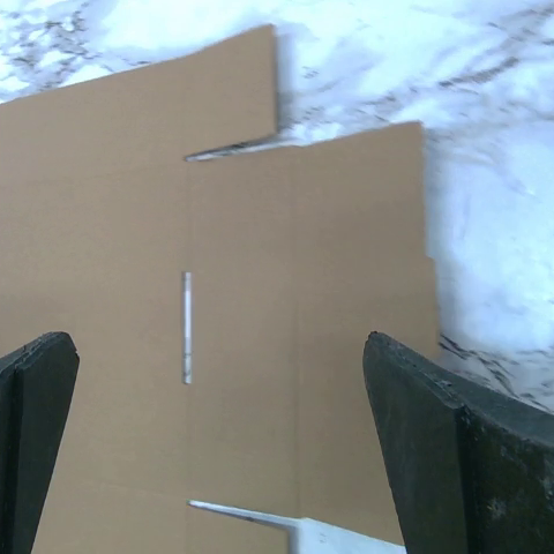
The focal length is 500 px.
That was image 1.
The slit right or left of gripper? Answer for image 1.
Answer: left
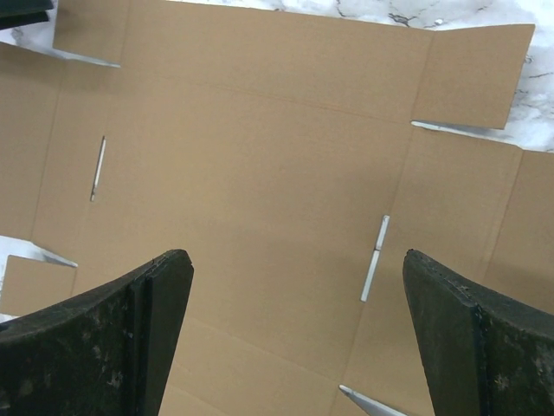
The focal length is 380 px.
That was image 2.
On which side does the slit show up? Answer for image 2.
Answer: left
